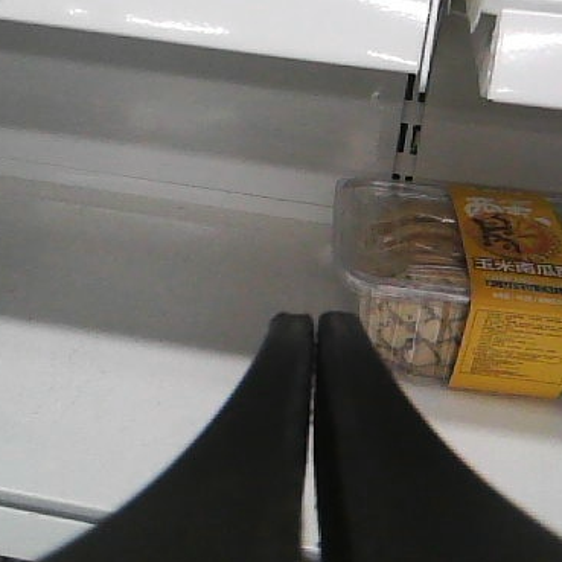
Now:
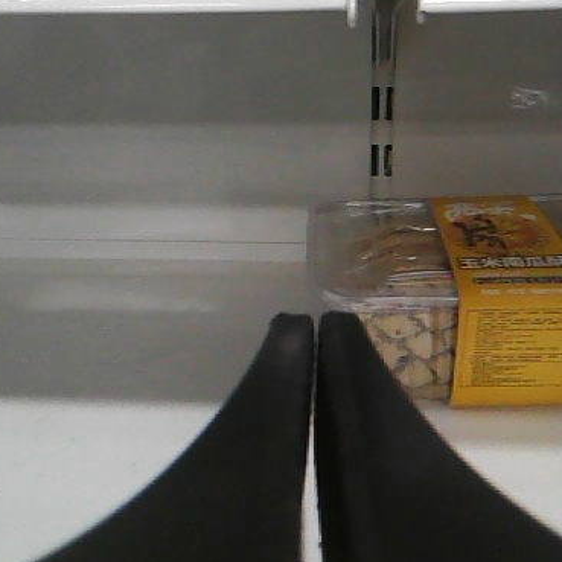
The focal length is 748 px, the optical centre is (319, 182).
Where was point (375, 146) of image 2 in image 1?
[404, 125]
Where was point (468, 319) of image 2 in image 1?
[476, 316]
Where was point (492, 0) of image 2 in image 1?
[553, 97]
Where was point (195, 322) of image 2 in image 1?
[217, 273]
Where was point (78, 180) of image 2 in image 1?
[117, 121]
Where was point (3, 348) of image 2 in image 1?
[38, 276]
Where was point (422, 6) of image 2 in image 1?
[491, 94]
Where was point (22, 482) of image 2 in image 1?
[55, 410]
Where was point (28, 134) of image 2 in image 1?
[73, 72]
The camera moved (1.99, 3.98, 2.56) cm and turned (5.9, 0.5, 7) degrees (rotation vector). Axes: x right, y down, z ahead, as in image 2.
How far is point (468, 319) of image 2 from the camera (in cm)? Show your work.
In image 1: (476, 316)
Lens distortion: small
Without the rotation = (476, 316) rotated by (-5.9, -0.5, -7) degrees = (493, 376)
Shift in y = 376 - 319 = 57 px
Pixels from centre = 376 - 182 = 194 px
Depth = (focal length * move down - pixels from centre * move ahead) / shift = (748 * 3.98 - 194 * 2.56) / 57 = (2977.04 - 496.64) / 57 = 2480.4 / 57 = 43.5 cm
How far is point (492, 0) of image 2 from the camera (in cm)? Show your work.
In image 1: (553, 97)
Lens distortion: small
Without the rotation = (553, 97) rotated by (-5.9, -0.5, -7) degrees = (537, 147)
Shift in y = 147 - 0 = 147 px
Pixels from centre = 147 - 182 = -35 px
Depth = (focal length * move down - pixels from centre * move ahead) / shift = (748 * 3.98 - (-35) * 2.56) / 147 = (2977.04 - (-89.6)) / 147 = 3066.64 / 147 = 20.9 cm
